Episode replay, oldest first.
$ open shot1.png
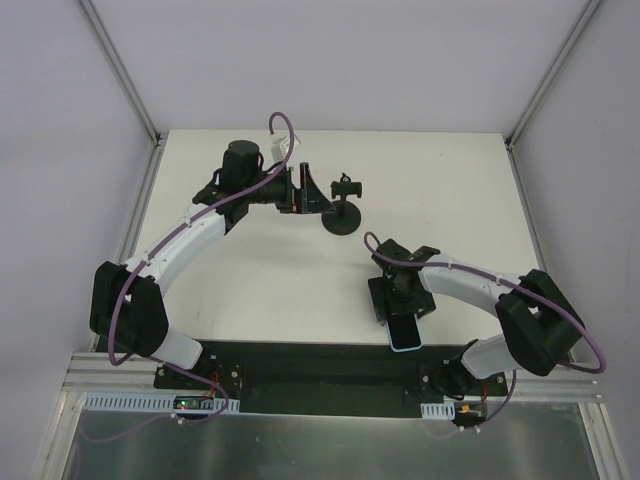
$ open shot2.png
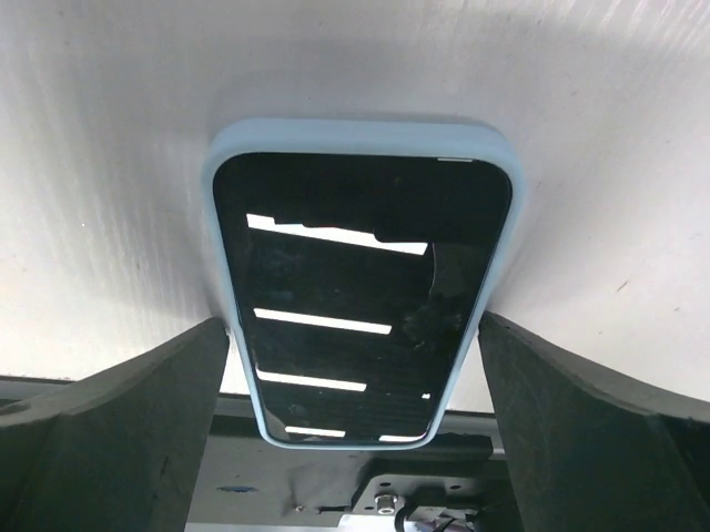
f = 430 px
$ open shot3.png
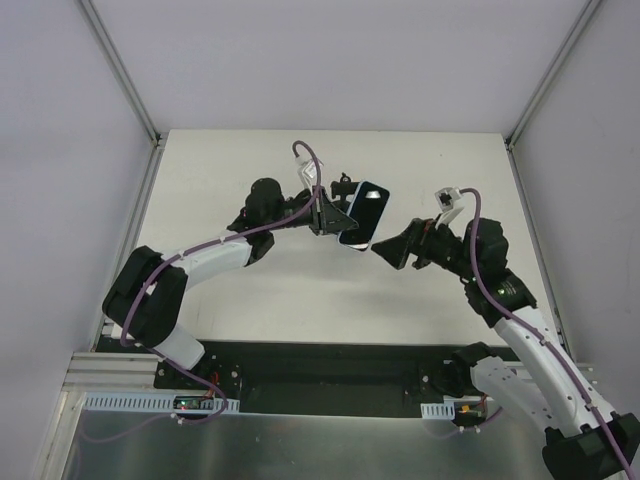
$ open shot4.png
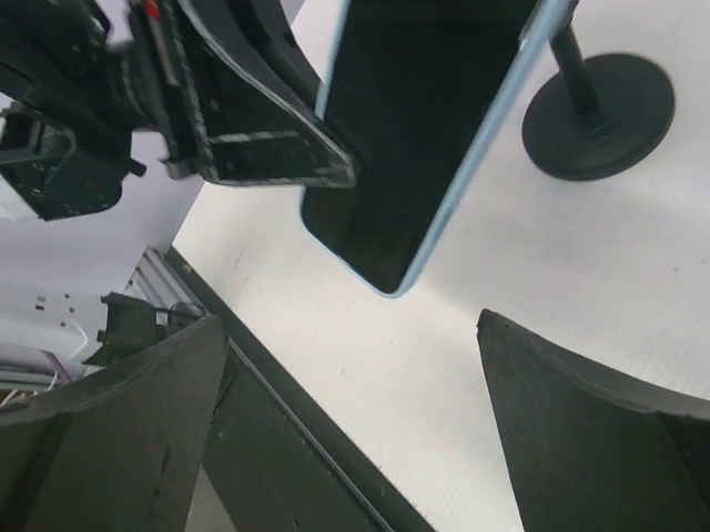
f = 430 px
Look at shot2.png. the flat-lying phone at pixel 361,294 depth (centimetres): 12.5
